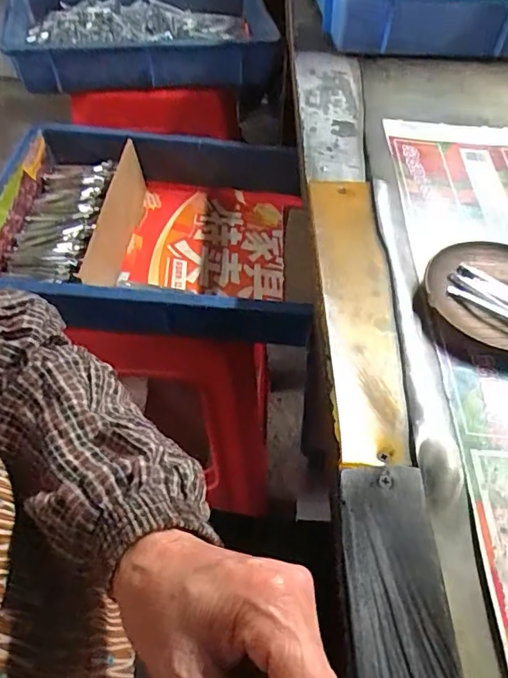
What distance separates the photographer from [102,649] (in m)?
0.325

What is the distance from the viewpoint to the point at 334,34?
710 millimetres

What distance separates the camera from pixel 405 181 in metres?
0.503

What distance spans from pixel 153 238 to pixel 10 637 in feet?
1.680

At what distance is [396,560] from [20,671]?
0.199 metres

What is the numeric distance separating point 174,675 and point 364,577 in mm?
111

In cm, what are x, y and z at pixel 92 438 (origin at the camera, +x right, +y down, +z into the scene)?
(-9.0, 5.6, 30.2)

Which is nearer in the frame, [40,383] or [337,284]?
[40,383]

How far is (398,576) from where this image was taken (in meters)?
0.265

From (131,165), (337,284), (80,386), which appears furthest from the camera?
(131,165)

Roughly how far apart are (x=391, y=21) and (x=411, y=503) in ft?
1.960

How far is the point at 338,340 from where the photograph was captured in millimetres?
376

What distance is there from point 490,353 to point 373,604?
19.8 centimetres

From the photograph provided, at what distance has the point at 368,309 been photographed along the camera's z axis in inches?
15.46

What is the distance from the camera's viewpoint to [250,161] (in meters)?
0.723

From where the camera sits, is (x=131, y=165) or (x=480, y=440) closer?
(x=480, y=440)

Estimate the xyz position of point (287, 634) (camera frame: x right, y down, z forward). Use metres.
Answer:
(0.012, 0.106, 0.184)

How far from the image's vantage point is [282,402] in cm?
111.7

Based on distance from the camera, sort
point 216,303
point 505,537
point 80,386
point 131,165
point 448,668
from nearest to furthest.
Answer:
point 448,668, point 505,537, point 80,386, point 216,303, point 131,165

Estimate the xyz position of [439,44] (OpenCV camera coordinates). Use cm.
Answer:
(23.1, -36.1, 66.8)

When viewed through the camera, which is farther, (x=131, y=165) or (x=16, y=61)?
(x=16, y=61)

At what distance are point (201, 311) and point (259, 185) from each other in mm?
282

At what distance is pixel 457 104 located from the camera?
2.069 feet
